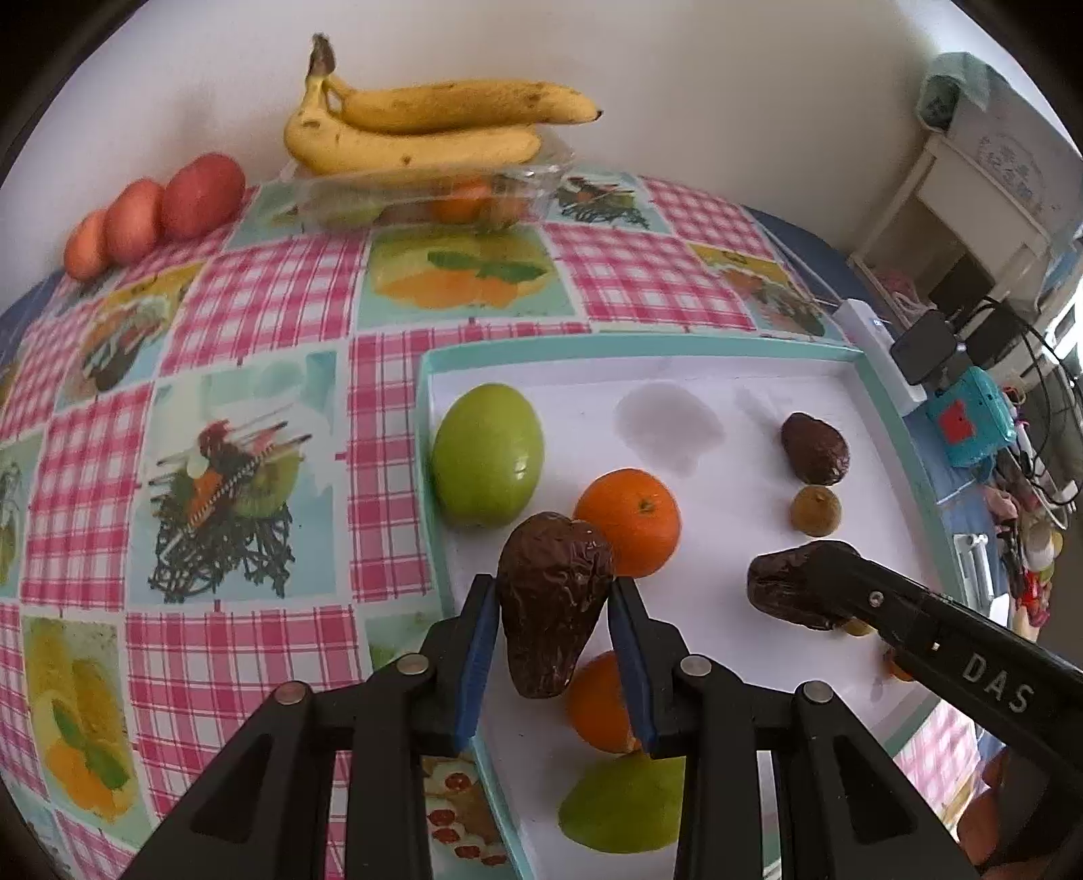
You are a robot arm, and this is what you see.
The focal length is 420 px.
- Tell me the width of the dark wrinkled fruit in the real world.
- around 2.9 cm
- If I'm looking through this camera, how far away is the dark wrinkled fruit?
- around 10.7 cm
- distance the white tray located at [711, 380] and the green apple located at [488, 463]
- around 14.3 cm
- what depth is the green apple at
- around 13.0 cm
